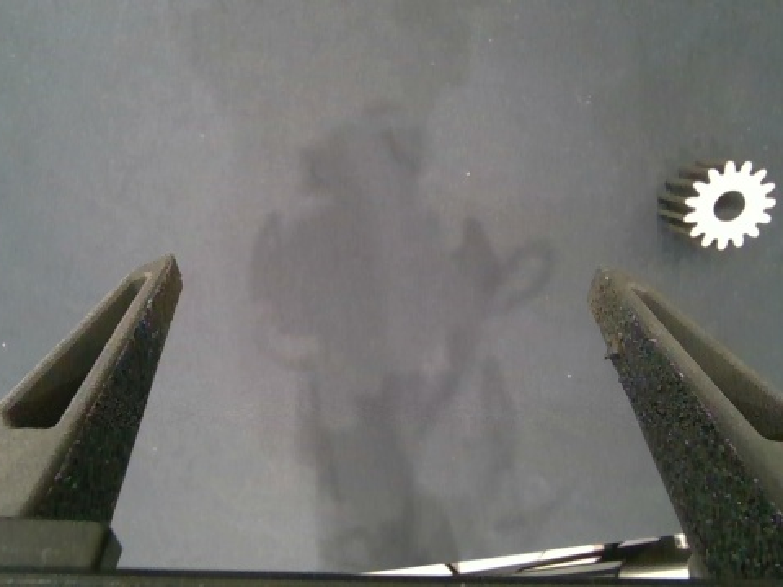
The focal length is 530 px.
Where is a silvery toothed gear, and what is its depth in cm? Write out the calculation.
Location: (716, 201)
Endpoints: (717, 163), (717, 247)
Span in the image = 247 − 163 = 84 px
True span ≈ 4.1 cm
Distance = focal length × true span / span in the image = 530 × 4.1 / 84 = 25.9 cm
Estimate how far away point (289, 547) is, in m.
0.353
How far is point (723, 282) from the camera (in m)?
0.291
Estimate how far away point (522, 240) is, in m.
0.288
